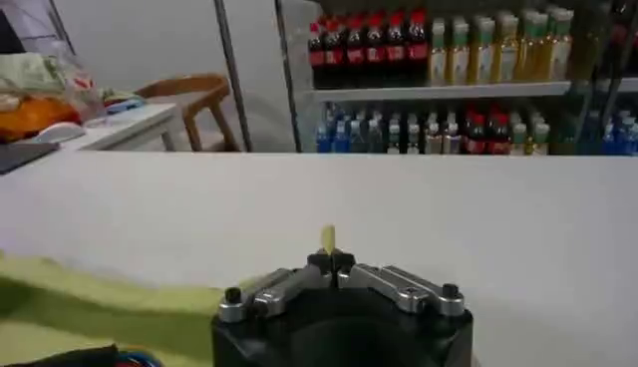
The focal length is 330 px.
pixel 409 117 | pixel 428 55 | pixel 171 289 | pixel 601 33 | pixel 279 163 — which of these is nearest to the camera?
pixel 171 289

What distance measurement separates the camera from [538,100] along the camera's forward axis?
1248 millimetres

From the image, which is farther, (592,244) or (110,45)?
(110,45)

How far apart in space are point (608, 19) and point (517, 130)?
1.233 feet

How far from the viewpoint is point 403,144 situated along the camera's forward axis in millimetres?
1316

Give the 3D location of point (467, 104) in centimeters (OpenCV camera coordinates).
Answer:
(57.6, -34.2, 131.4)

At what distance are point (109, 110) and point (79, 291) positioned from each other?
0.964m

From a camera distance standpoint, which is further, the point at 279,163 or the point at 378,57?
the point at 378,57

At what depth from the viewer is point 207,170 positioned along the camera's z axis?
0.585 meters

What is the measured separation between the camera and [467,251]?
0.332m

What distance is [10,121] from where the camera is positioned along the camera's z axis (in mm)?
911

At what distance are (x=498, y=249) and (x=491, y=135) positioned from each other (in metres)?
0.986

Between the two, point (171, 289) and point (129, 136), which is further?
point (129, 136)

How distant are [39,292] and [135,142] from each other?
0.725 m

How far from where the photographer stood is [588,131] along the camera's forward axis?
39.94 inches

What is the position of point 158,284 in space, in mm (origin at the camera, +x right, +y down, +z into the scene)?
(-172, 99, 342)

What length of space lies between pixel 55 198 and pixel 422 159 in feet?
2.029

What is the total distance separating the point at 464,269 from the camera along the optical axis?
1.025 ft

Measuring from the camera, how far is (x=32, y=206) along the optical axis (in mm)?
538

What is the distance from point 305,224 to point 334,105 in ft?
3.954

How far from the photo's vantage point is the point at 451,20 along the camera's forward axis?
1.143 metres

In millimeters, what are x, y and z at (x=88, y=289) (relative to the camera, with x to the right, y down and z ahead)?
(-228, 97, 316)

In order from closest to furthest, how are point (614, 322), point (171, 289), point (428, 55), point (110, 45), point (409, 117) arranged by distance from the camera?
point (614, 322)
point (171, 289)
point (428, 55)
point (409, 117)
point (110, 45)
